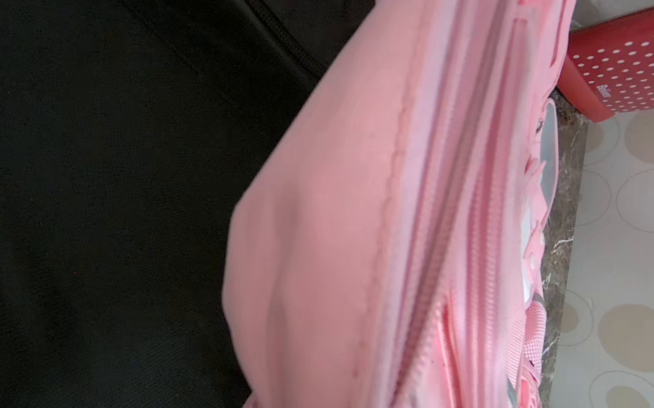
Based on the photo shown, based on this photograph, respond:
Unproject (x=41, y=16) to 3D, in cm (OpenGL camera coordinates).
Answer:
(-9.1, 5.5, -10.3)

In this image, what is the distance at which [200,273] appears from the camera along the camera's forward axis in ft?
0.449

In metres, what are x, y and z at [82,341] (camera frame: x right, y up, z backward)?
(-0.083, -0.044, -0.105)

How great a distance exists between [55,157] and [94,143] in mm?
12

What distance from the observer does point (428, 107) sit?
0.065 metres

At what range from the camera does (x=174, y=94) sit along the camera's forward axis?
0.432 ft

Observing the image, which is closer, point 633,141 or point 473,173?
point 473,173

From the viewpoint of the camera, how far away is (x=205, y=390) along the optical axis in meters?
0.132

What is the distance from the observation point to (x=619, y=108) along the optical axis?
1.805ft

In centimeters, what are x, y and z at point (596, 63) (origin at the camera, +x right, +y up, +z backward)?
(33.7, 16.4, -44.4)

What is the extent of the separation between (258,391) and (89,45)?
119 mm

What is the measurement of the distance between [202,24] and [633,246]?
2.543ft

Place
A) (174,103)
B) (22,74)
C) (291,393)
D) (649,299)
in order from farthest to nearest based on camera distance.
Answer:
(649,299) → (174,103) → (22,74) → (291,393)

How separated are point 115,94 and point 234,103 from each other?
4.8 cm

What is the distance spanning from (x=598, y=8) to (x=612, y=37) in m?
0.039

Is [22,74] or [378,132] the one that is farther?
[22,74]

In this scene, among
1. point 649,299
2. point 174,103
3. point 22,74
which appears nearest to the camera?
point 22,74

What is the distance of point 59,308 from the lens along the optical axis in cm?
10.2

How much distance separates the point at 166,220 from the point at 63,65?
59 millimetres

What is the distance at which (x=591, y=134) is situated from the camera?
0.680 meters

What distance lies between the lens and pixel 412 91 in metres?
0.065

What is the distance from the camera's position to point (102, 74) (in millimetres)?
114
